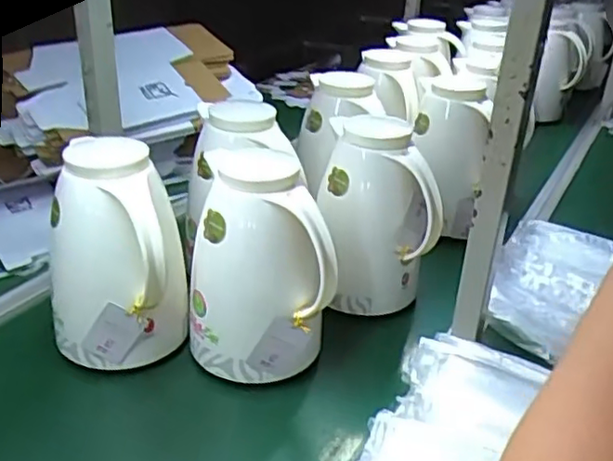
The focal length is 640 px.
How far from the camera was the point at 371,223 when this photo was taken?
2.785 feet

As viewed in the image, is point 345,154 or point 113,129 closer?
point 345,154

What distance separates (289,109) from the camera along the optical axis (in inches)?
72.91

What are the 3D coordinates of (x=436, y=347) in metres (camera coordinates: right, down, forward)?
(0.138, 0.123, 0.676)

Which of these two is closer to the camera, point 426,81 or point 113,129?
point 113,129

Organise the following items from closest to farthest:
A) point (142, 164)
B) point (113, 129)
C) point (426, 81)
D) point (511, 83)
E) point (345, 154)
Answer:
point (511, 83) → point (142, 164) → point (345, 154) → point (113, 129) → point (426, 81)

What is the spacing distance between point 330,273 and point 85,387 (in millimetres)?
312

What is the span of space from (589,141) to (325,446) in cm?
134.8

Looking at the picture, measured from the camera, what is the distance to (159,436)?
702 mm

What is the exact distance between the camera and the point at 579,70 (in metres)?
1.869

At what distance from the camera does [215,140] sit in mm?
853

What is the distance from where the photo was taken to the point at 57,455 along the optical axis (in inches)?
26.12

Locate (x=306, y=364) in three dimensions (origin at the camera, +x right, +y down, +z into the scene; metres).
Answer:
(0.001, 0.156, 0.748)

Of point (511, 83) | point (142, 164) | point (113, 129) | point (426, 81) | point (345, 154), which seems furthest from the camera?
point (426, 81)

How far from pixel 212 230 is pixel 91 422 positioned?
250 millimetres

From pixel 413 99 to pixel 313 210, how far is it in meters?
0.579

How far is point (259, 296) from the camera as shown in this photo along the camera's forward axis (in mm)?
711

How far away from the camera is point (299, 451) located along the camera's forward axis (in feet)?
2.269

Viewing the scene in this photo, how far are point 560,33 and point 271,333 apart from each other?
1.404m

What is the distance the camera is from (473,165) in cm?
114.3

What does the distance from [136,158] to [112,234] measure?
8.6 centimetres

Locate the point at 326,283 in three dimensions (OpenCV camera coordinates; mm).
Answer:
(22, 59, 706)

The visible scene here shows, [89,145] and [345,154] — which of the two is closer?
[89,145]
